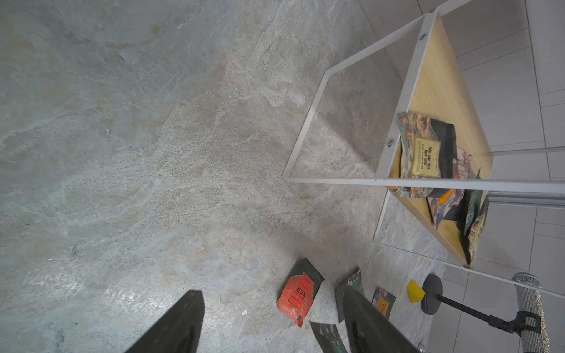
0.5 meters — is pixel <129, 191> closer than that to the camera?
yes
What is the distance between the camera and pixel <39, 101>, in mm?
It's 171 millimeters away.
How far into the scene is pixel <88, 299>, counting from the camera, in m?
Somewhere near 0.192 meters.
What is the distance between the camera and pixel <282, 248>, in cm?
31.1 centimeters from the camera.
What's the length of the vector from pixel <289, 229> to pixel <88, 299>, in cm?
Roughly 24.4 centimeters in a straight line.
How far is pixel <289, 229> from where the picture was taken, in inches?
12.5 inches.
